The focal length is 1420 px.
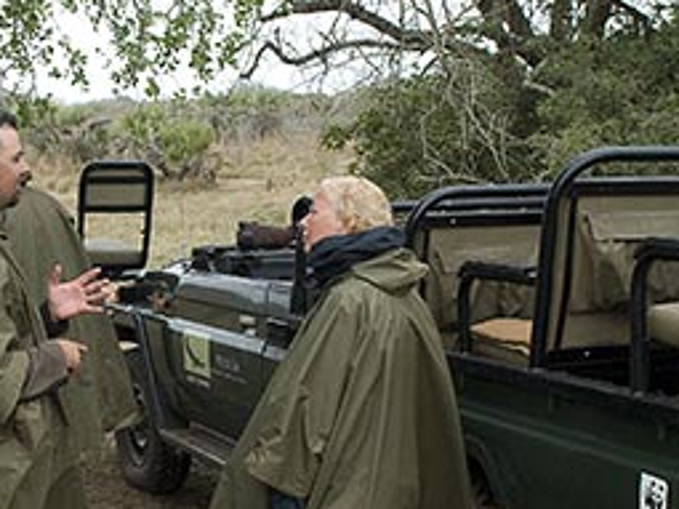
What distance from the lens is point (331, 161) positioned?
25.5 m

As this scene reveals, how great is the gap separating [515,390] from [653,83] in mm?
10989

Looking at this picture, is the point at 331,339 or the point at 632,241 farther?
the point at 632,241

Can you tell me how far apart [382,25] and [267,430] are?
37.1 ft

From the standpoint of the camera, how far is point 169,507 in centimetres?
704

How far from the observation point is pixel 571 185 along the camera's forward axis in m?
4.23

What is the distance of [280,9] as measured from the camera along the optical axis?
1116cm

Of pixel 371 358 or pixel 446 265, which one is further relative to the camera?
pixel 446 265

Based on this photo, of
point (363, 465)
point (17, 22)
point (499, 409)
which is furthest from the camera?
point (17, 22)

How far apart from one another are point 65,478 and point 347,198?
1104 mm

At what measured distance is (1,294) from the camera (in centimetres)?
366

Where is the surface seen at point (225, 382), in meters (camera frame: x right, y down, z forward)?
(-0.49, 0.55, 6.07)

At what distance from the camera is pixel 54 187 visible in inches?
1156

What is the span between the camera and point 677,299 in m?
4.62

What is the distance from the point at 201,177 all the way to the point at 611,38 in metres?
15.6

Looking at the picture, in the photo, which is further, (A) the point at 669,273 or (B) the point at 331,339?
(A) the point at 669,273

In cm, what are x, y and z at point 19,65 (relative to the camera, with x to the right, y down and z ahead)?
(-149, -89, 654)

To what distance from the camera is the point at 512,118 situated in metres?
15.3

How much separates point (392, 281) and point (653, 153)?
1.11 m

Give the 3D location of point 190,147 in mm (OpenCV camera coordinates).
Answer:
(-3035, -2160, 28702)

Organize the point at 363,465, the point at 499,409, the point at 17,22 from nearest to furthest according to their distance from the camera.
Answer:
the point at 363,465
the point at 499,409
the point at 17,22

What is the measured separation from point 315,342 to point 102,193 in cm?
434

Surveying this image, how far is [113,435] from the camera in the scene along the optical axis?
793cm
